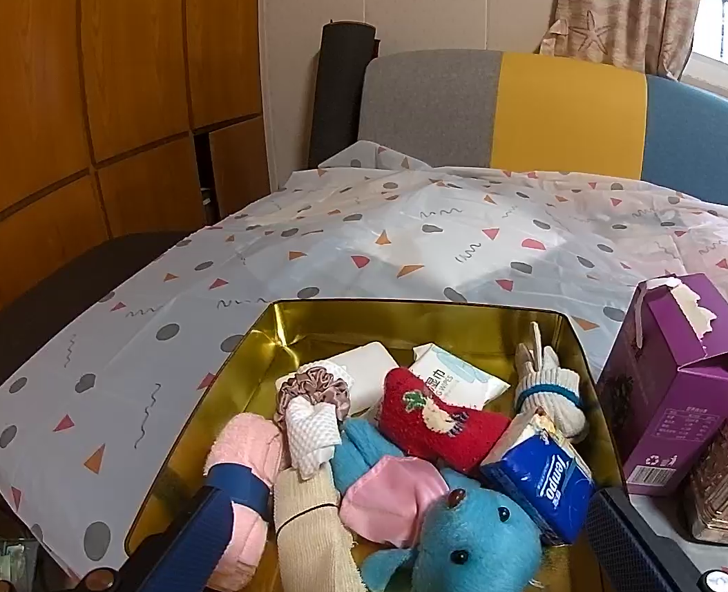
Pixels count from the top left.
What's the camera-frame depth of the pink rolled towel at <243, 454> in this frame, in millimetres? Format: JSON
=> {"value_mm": 254}
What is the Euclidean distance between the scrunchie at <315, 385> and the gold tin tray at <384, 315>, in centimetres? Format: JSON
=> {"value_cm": 13.4}
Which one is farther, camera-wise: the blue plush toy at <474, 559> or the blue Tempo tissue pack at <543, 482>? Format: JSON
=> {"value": "blue Tempo tissue pack"}
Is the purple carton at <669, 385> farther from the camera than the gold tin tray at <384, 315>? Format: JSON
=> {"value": false}
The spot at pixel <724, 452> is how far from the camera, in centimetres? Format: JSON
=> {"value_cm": 18.3}
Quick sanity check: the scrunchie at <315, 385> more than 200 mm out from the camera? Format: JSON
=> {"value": true}
